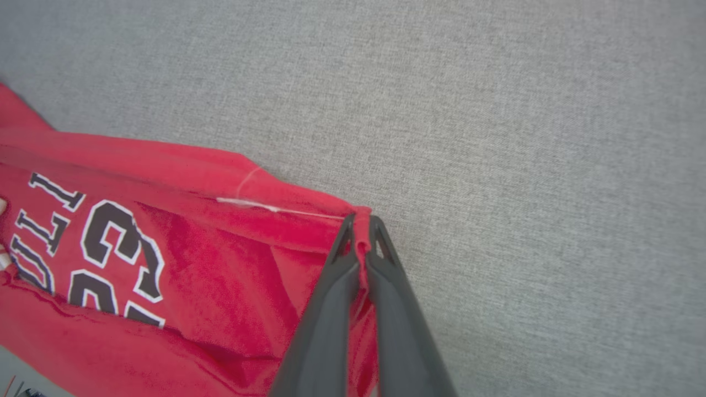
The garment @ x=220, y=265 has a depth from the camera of 15.1 cm.
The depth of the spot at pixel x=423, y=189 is 14.4 cm.
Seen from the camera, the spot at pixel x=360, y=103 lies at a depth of 15.9 cm.
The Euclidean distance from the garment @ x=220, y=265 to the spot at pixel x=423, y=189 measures 11.9 cm.
